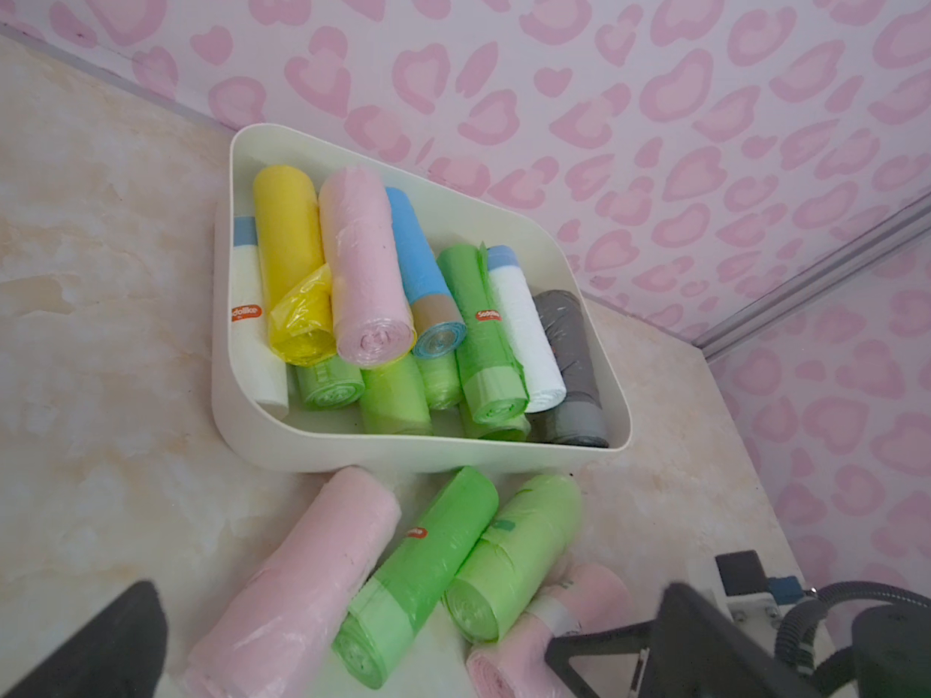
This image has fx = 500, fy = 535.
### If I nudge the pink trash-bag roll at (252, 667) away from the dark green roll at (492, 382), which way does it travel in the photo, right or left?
left

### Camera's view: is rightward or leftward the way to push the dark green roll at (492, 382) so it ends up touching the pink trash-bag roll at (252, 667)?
leftward

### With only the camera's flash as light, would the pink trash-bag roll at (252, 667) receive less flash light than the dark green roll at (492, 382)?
no

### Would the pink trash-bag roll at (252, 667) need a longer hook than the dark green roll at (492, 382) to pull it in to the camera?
no

